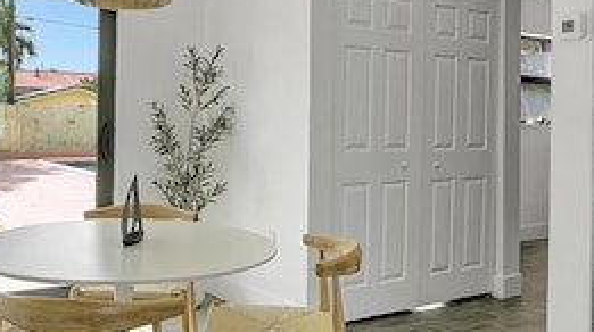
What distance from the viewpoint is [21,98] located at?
3868 millimetres

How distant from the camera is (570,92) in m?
2.85

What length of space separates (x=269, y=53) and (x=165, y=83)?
0.80 m

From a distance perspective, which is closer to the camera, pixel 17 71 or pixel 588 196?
pixel 588 196

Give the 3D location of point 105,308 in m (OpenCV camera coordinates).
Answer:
(-0.44, 0.33, 1.52)

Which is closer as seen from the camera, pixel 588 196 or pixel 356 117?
pixel 588 196

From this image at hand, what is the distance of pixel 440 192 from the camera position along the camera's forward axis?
450cm

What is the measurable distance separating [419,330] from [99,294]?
6.38 feet

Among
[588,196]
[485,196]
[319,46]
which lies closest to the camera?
[588,196]

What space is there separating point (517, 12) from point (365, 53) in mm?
1384

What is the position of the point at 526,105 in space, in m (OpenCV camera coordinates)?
(2.26, -0.63, 7.20)

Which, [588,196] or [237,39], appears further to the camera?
[237,39]

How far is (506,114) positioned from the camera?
4784 mm

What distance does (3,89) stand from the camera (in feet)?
12.4

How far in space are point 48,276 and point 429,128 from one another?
3038 millimetres

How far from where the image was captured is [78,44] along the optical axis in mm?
4081

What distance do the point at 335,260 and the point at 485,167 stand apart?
112 inches

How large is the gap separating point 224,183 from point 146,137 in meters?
0.59

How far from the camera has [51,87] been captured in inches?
157

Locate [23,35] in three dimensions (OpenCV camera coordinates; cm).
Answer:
(-166, -80, 385)

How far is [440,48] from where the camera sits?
14.5 ft

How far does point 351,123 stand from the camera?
13.1ft

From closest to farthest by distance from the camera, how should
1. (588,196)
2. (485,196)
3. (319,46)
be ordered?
(588,196) < (319,46) < (485,196)
